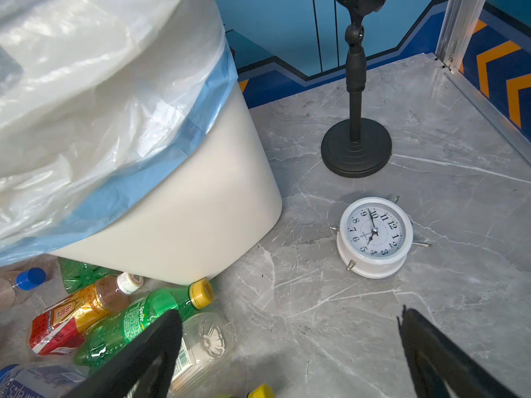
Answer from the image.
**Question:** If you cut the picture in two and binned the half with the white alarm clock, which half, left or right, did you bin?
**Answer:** right

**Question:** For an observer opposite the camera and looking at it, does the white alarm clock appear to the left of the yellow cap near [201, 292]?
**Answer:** yes

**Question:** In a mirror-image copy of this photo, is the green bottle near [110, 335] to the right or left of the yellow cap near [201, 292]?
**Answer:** right

